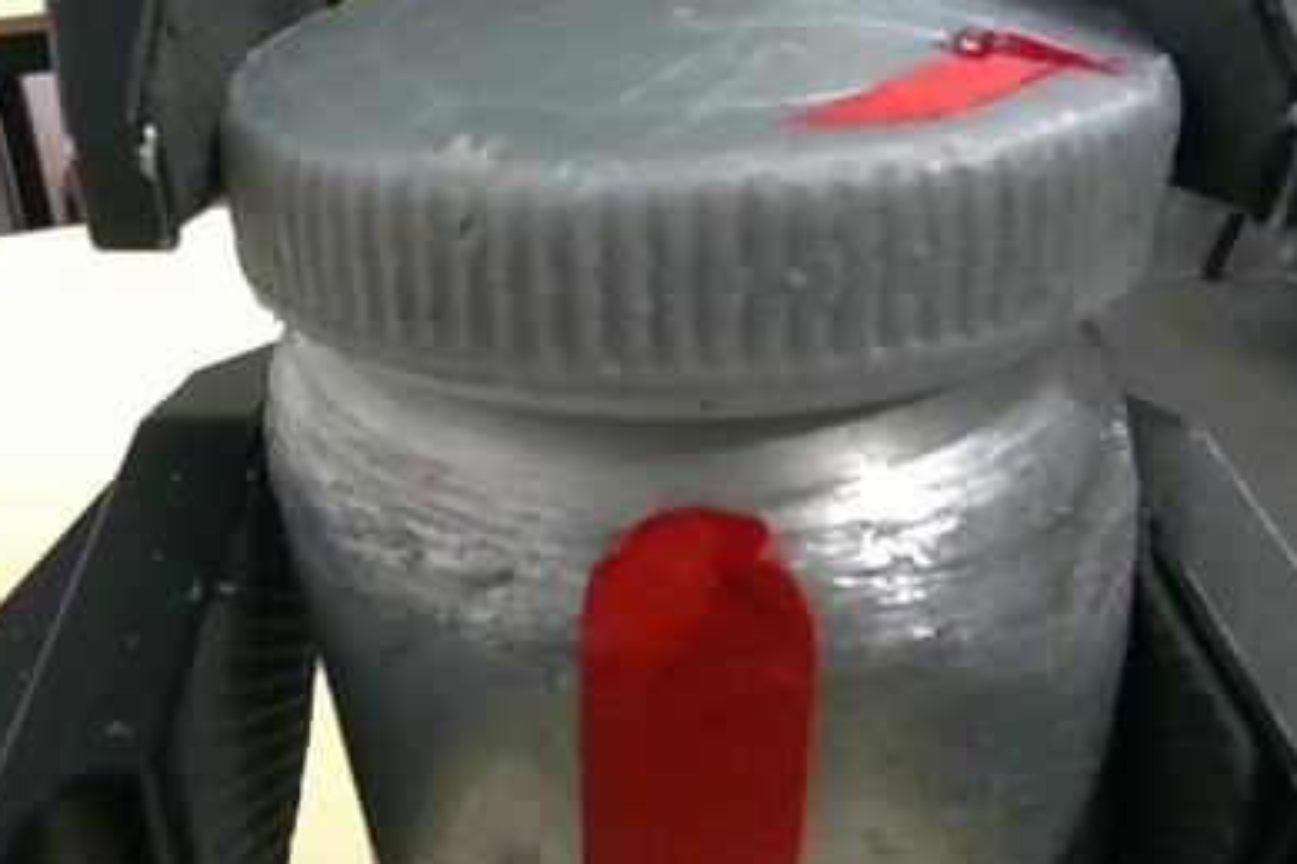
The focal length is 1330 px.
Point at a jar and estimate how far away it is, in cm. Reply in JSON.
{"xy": [695, 795], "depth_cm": 6.0}
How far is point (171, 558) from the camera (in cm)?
7.0
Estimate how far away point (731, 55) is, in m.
0.066
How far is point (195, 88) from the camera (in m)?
0.072
